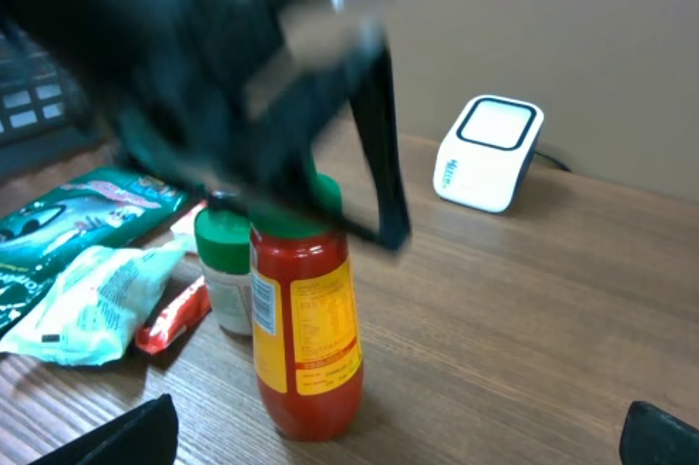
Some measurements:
(1) Which is closer to the hand's fingertips, the green cap located at (222, 228) or the bottle located at (308, 350)? Tell me briefly.
Solution: The bottle is nearer.
(2) Tell the distance of the fingers tips to the mint wrapper. Tell me briefly.
Solution: 43.6 cm.
